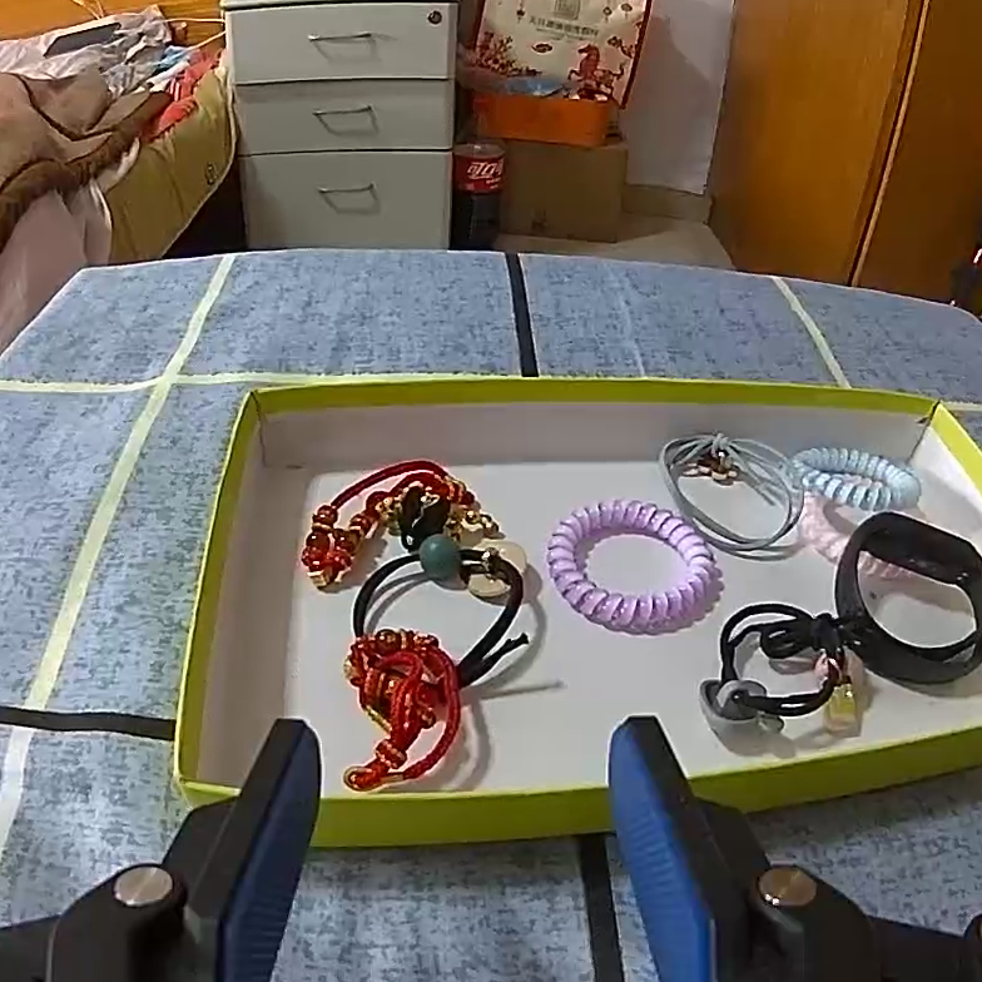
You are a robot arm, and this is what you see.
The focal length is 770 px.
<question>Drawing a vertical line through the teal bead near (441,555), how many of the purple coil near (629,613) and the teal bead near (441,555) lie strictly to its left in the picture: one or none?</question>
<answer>None.</answer>
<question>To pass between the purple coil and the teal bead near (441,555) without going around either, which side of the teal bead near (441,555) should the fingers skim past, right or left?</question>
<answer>Right.</answer>
